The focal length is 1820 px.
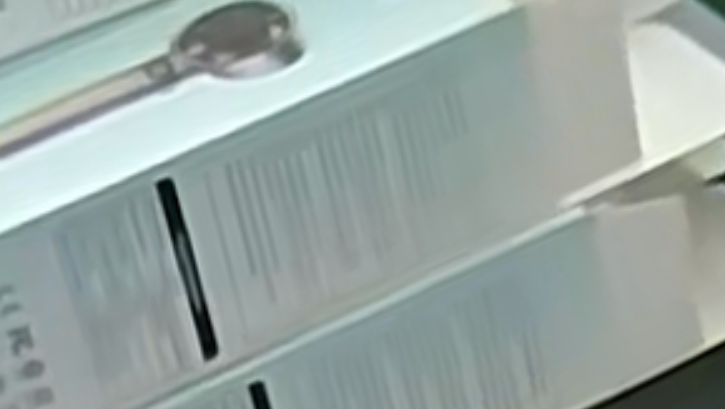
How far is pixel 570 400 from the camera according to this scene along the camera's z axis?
1.535ft

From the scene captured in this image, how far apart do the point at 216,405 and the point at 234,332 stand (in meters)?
0.018

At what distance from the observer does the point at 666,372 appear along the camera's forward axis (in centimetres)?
48.1

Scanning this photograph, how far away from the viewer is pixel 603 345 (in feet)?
1.531

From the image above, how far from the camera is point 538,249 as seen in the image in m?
0.446

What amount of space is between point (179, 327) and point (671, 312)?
0.456 feet

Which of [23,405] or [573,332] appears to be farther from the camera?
[573,332]

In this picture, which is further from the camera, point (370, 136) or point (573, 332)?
point (573, 332)

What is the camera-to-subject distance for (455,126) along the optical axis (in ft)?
1.371

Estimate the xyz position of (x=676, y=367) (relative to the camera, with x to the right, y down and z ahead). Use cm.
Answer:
(8.3, 4.3, 48.2)

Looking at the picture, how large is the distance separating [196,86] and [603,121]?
0.101m

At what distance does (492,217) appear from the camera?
0.433 m

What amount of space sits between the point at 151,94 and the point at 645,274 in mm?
140

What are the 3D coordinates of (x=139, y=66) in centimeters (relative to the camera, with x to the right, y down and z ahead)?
(-5.0, -3.1, 41.2)

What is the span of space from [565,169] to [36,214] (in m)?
0.132

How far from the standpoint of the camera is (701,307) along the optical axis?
0.478m

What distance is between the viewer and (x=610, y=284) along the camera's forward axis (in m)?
0.461

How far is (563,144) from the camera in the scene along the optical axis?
1.434 ft

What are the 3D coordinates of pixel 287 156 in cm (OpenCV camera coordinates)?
(-1.7, -1.0, 40.0)

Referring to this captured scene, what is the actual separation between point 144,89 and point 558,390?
135 millimetres
